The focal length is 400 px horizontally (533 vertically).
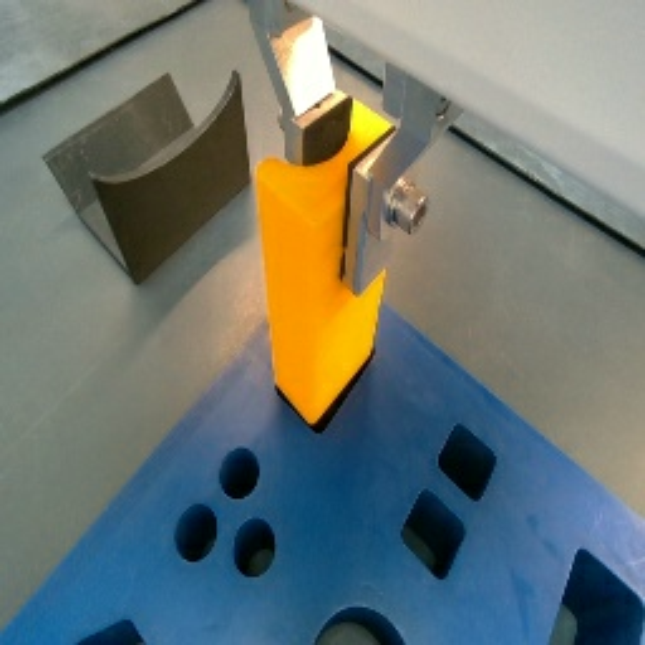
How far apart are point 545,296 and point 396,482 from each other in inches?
7.63

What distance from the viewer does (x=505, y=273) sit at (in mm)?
309

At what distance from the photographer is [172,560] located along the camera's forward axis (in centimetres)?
16.7

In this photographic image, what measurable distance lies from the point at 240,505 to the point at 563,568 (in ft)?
0.469

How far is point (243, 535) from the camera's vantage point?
0.179 meters

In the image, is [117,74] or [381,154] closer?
[381,154]

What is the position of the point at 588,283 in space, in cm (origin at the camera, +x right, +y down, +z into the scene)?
(21.4, -2.5, 30.7)

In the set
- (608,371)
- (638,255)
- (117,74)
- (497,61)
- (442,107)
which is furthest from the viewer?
(117,74)

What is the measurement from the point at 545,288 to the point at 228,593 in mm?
277

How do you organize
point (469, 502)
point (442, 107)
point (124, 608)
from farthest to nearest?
1. point (469, 502)
2. point (124, 608)
3. point (442, 107)

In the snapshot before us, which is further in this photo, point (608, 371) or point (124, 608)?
point (608, 371)

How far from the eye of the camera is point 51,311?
282mm

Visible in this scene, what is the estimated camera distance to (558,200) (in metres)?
0.346

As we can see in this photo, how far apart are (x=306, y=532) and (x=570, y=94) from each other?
15.5 cm

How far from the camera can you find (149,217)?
0.277 meters

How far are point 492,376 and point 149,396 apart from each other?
9.01 inches

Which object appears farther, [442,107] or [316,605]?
[316,605]

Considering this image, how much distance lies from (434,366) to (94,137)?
29.7cm

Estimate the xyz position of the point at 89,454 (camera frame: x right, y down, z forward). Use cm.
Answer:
(-13.7, 5.9, 23.7)

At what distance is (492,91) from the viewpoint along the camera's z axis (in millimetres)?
68

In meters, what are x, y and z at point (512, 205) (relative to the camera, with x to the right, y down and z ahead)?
(0.173, -0.079, 0.343)

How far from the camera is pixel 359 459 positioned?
18.9 centimetres

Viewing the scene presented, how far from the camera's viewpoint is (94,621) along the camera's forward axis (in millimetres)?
156
